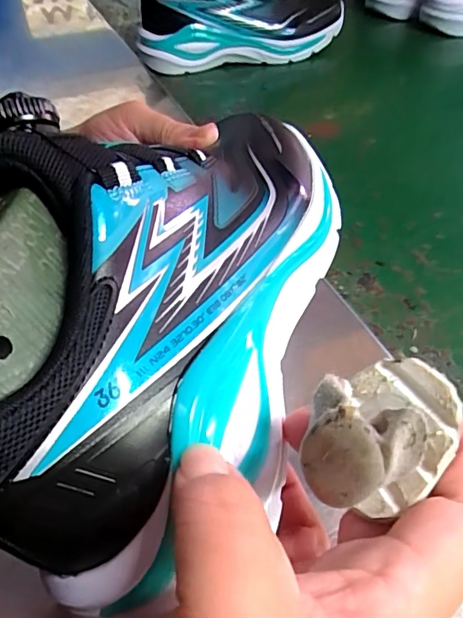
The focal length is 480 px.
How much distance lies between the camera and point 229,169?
21.4 cm

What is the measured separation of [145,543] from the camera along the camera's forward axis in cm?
13.3

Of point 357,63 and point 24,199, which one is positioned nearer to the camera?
point 24,199

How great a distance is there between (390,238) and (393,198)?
4.8 cm

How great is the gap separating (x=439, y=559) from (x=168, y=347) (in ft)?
0.29

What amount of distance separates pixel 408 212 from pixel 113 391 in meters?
0.30

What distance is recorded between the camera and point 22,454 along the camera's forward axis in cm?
11.6

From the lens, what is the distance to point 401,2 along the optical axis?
692 millimetres

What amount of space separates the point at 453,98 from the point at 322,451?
31.21 inches

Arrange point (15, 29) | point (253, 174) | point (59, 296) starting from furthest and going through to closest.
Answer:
point (15, 29) → point (253, 174) → point (59, 296)

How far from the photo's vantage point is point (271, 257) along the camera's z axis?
0.19m

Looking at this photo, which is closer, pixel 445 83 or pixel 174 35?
pixel 174 35

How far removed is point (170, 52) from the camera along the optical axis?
551mm

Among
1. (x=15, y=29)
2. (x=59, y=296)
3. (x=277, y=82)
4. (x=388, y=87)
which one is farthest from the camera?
(x=15, y=29)

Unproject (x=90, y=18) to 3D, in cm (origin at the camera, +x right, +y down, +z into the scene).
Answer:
(-32.0, -65.8, 108.2)

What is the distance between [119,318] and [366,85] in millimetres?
668

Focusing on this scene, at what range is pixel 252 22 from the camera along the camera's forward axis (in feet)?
1.85

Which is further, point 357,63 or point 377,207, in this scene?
point 357,63

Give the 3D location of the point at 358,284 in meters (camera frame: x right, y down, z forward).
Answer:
(0.086, -0.017, 0.338)

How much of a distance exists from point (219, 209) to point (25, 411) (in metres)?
0.11

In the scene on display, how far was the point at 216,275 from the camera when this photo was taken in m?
0.17

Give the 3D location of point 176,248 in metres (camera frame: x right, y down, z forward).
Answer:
(-0.019, -0.021, 0.166)

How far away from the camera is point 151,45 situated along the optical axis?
55.5cm
